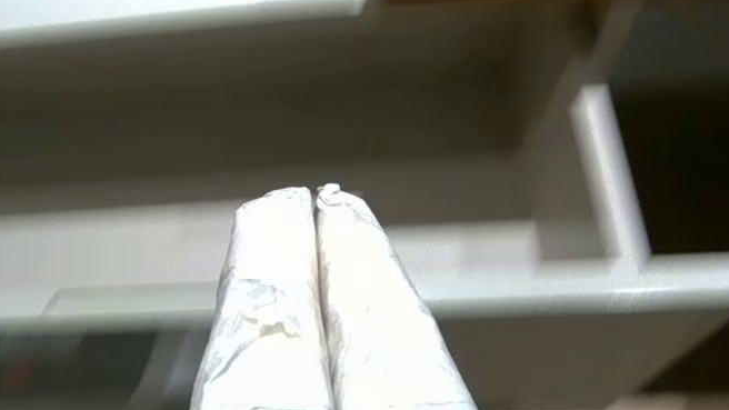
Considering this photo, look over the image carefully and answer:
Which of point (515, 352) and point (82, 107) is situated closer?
point (515, 352)

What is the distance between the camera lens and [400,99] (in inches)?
25.38

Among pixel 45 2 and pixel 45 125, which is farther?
pixel 45 125

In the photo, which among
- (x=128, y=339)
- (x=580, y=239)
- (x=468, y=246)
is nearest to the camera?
(x=128, y=339)

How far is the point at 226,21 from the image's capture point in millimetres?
442

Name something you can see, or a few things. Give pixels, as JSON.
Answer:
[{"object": "drawer", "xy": [535, 279]}]

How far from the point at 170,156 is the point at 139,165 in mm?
29

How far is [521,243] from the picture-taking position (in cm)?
57.4

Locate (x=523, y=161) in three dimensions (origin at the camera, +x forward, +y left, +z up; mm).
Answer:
(599, -123, 33)

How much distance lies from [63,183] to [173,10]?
0.810 ft

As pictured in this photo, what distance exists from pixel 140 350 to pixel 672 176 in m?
0.843

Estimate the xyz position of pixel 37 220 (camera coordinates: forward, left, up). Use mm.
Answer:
(588, 283, -13)

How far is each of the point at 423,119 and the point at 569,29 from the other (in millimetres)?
175

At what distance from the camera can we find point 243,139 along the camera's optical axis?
627 millimetres

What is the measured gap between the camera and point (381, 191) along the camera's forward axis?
1.962ft

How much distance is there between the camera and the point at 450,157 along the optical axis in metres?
0.615

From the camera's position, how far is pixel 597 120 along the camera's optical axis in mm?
449

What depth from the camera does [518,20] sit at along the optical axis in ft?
1.908
